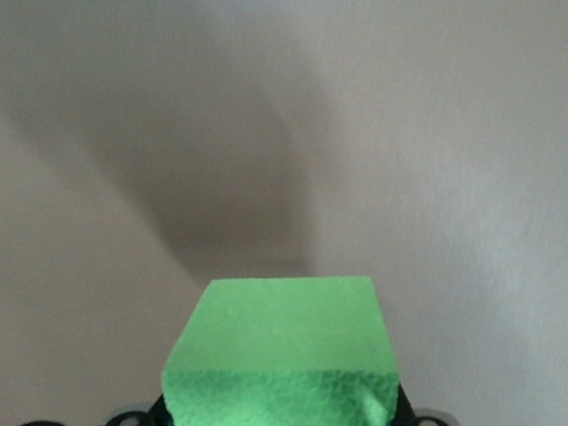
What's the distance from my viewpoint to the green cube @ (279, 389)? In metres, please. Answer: 0.115 m.
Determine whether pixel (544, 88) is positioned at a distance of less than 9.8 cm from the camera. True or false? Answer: False.
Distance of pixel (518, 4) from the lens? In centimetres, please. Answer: 18.7 cm.
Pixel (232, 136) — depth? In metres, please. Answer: 0.217 m.
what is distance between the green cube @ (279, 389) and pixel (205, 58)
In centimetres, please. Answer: 14.9 cm.
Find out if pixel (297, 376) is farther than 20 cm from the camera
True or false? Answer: False.
